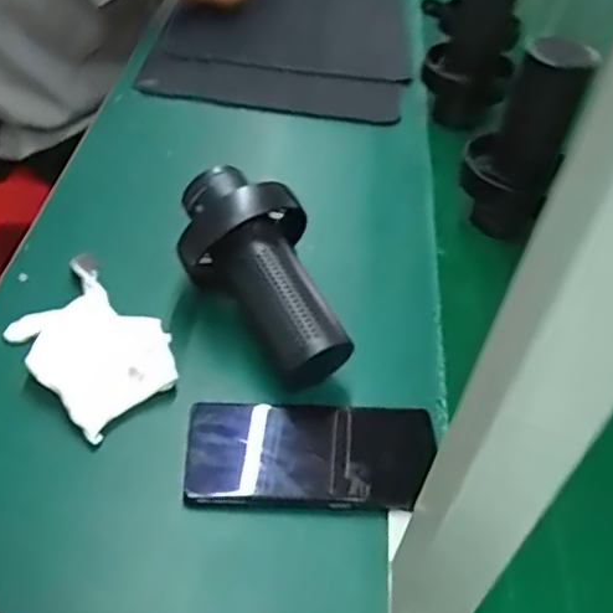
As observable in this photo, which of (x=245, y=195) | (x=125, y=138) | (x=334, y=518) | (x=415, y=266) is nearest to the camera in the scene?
(x=334, y=518)

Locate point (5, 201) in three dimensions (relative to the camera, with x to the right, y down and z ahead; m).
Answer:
(-0.456, -0.158, 1.056)

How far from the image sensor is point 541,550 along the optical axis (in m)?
0.80

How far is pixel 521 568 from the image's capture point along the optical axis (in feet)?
2.67

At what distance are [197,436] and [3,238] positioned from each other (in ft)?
2.49

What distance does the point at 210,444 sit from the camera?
46.1 centimetres

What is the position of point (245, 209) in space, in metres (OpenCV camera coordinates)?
(-0.043, -0.068, 0.500)

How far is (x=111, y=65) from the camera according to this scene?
911 millimetres

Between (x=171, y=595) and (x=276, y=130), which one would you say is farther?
(x=276, y=130)

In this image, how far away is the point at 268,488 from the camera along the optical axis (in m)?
0.45

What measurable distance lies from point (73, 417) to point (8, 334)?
95 mm

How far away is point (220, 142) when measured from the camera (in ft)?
2.41

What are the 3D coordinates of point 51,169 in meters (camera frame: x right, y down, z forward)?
(-0.379, -0.203, 1.038)

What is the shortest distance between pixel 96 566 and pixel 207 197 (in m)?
0.26

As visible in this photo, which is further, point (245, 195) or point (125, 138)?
point (125, 138)

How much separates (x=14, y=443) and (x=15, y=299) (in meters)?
0.11

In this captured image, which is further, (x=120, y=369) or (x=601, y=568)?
(x=601, y=568)

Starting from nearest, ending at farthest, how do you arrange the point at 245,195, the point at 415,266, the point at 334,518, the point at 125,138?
the point at 334,518 < the point at 245,195 < the point at 415,266 < the point at 125,138

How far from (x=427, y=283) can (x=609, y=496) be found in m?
0.34

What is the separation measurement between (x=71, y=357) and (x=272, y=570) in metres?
0.19

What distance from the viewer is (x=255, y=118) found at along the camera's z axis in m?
0.75

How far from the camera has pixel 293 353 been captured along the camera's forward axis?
1.562ft

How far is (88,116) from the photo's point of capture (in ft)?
3.10
